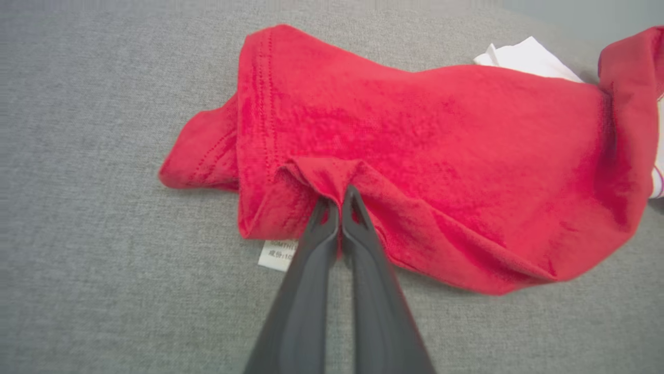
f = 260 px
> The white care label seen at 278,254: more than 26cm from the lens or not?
no
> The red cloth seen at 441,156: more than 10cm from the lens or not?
yes
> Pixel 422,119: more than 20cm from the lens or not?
no
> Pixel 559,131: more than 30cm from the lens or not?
no
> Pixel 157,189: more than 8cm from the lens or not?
yes
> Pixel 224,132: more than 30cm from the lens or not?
no
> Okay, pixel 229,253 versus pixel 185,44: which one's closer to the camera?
pixel 229,253
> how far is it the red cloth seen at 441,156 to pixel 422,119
2.4cm
